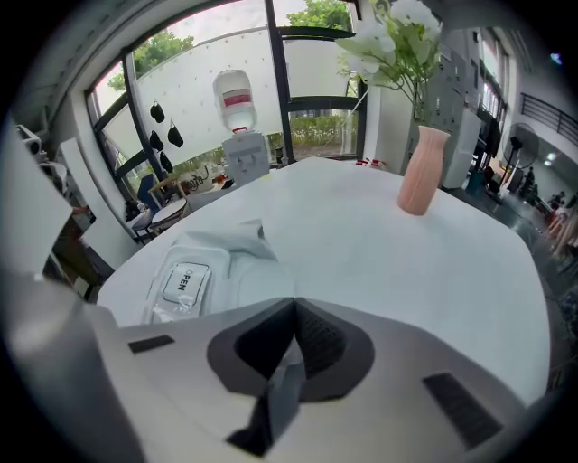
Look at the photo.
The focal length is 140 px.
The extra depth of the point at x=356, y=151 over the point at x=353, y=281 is 142.7 centimeters.
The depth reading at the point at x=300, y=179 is 31.2 centimeters.
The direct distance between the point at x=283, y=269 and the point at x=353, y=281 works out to 7.3 centimeters.
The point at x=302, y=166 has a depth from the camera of 38.3 centimeters.
